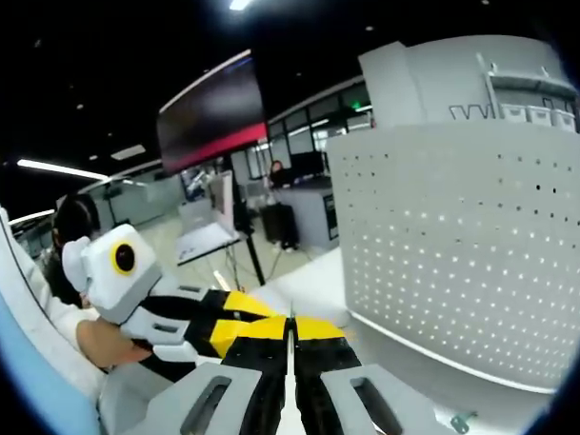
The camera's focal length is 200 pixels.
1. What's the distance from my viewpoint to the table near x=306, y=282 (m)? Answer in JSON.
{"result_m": 0.578}
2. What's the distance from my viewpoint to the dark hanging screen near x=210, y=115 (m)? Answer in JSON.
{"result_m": 0.617}
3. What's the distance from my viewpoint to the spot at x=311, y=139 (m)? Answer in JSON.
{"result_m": 4.234}
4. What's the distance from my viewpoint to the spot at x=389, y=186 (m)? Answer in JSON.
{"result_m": 0.252}
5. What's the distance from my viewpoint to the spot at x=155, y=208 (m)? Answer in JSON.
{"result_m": 4.661}
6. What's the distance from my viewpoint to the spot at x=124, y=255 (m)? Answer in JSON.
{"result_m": 0.118}
